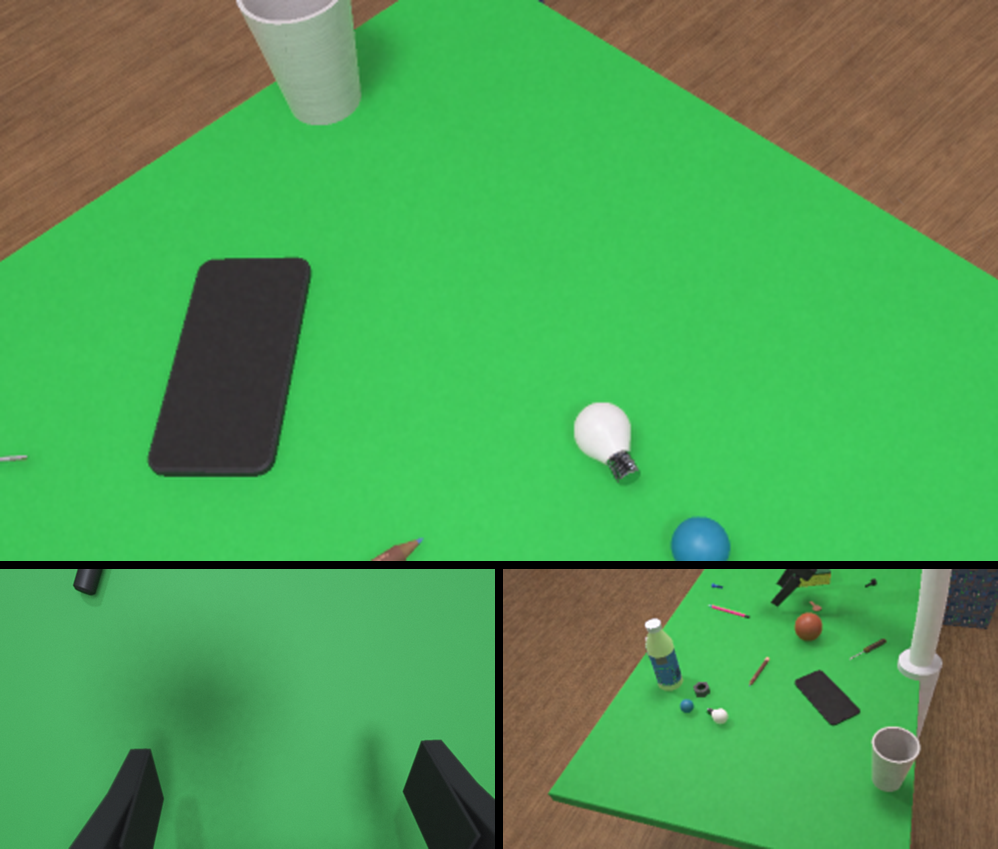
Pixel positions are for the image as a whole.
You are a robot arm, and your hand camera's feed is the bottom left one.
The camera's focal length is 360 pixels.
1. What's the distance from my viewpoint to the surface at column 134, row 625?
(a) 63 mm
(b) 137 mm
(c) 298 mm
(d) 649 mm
(b)
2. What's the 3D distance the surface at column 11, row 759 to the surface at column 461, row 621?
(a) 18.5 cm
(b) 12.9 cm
(a)
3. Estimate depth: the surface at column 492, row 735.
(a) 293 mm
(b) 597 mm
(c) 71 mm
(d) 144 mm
(d)
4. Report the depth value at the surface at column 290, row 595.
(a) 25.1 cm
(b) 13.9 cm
(b)
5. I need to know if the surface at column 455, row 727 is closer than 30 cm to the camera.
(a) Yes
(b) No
(a)
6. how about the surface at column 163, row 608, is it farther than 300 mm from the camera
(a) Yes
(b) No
(b)
